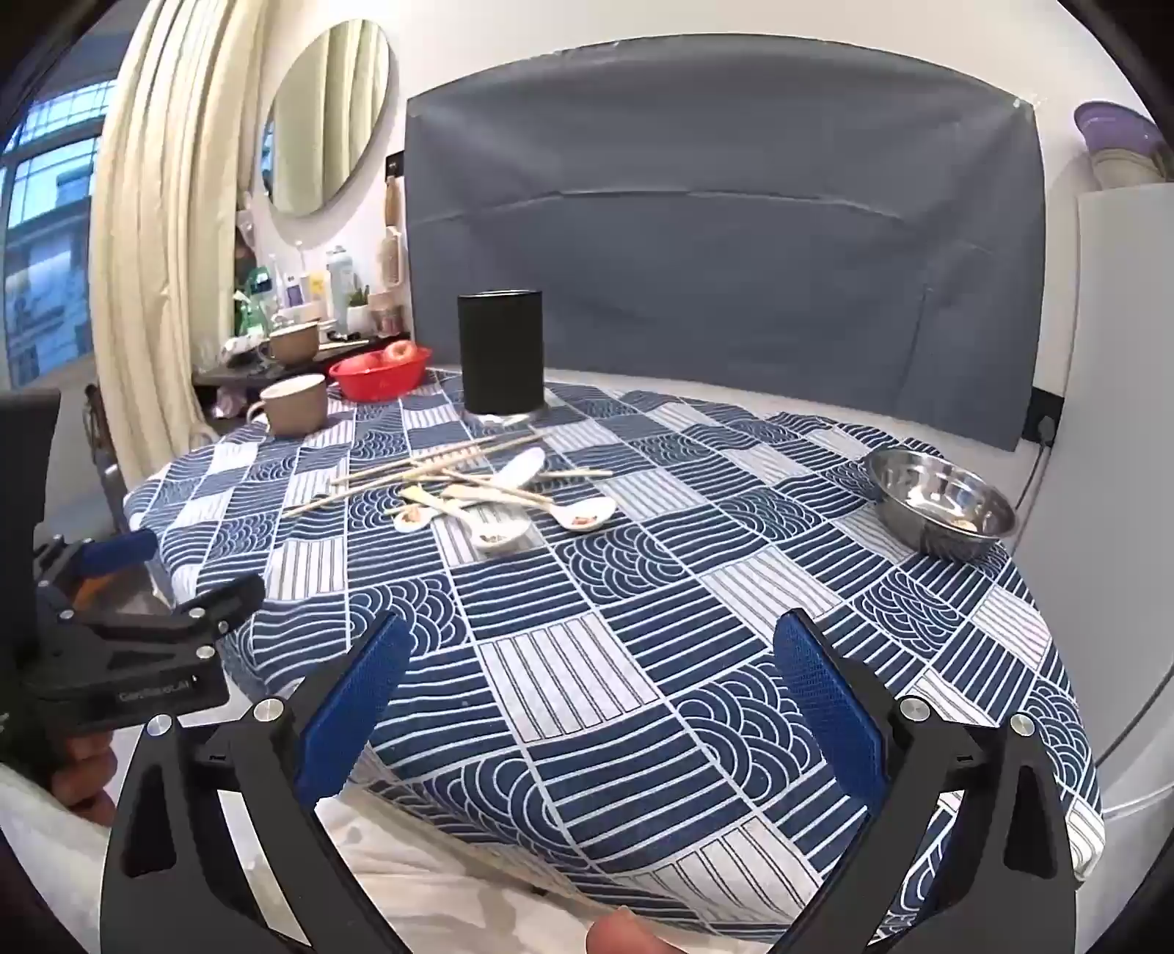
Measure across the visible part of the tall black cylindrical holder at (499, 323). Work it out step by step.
Physical size ≈ 10.2 cm
Edges: (461, 359), (543, 356)
Size in the image = √((543 - 461)² + (359 - 356)²) = 82 px
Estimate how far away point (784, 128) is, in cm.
45.2
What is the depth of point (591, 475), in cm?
42.1
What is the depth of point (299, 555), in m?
0.301
